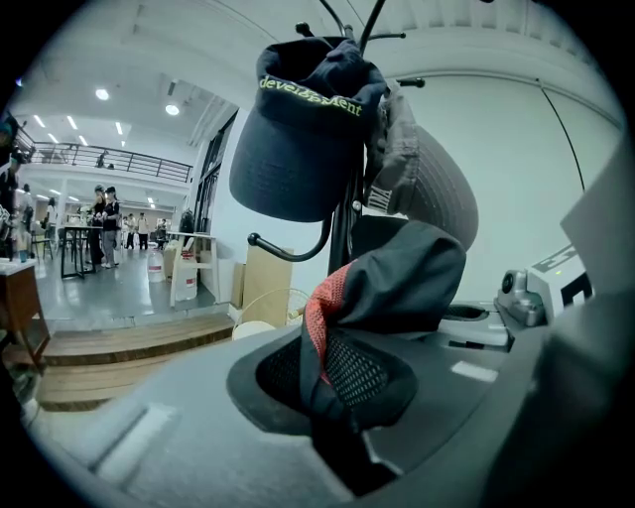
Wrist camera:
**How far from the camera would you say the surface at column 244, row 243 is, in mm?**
1482 mm.

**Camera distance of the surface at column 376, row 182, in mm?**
It's 150 mm away.

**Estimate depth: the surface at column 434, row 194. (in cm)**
Close to 11.7 cm.

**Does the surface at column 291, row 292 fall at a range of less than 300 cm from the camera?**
Yes.

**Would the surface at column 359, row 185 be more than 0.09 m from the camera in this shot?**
Yes.

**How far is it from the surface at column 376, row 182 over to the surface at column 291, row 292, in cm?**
Somewhere around 103.9 cm.

